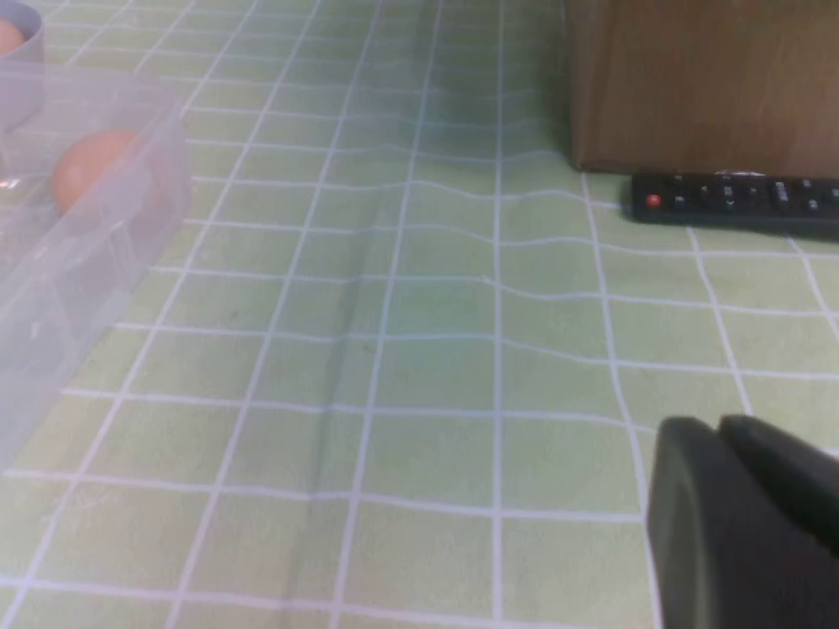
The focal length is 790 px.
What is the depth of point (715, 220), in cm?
38.5
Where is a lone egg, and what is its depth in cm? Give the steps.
Position in the image: (91, 165)
Endpoints: (54, 194), (119, 131)
Size in pixels = √((119 - 54)² + (194 - 131)²) = 91 px
Actual size ≈ 4.0 cm
Depth = focal length · actual size / size in pixels = 790 · 4.0 / 91 = 34.7 cm
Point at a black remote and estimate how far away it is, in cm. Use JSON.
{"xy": [733, 201], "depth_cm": 39.4}
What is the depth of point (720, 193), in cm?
39.9
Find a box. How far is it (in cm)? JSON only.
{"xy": [67, 274], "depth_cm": 28.2}
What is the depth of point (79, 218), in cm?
28.1
